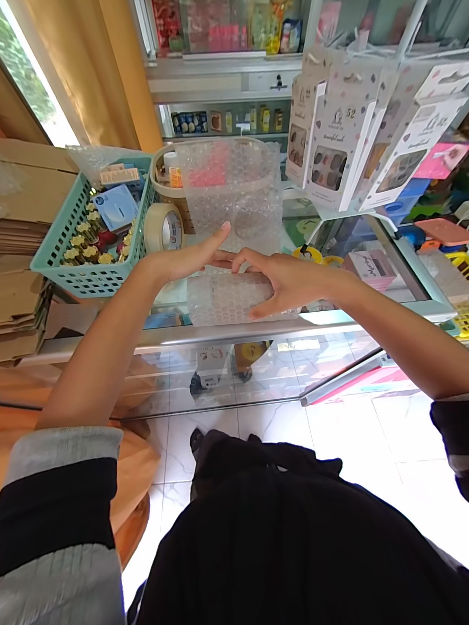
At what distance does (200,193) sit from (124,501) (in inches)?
44.41

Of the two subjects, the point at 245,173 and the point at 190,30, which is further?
the point at 190,30

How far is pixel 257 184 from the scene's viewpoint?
34.9 centimetres

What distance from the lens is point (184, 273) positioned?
280 mm

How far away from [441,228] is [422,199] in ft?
6.075

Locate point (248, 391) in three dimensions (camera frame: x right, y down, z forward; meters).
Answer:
(0.067, 0.392, 1.063)

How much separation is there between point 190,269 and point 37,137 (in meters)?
0.555

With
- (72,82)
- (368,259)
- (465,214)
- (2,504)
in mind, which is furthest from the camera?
(465,214)

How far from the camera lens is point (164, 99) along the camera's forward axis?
4.314ft

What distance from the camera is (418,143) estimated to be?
0.251m

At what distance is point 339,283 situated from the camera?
0.247m

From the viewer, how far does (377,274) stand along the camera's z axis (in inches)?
17.16

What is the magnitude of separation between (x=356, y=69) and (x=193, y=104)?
161.0cm

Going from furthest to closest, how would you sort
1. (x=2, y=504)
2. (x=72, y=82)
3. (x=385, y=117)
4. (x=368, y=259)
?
(x=72, y=82), (x=368, y=259), (x=385, y=117), (x=2, y=504)

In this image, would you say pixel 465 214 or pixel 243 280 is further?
pixel 465 214

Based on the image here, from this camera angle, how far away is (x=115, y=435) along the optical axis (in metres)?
0.235

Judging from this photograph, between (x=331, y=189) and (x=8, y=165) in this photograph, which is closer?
(x=331, y=189)

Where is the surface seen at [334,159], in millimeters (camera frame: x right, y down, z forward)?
(134, -205, 287)

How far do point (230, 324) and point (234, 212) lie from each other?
19.3 cm

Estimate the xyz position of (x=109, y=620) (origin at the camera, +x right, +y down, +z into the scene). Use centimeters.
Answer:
(-9.0, 22.3, 15.5)

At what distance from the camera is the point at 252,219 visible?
375mm

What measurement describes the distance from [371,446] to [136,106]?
2073 millimetres

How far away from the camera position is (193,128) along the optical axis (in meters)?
1.385
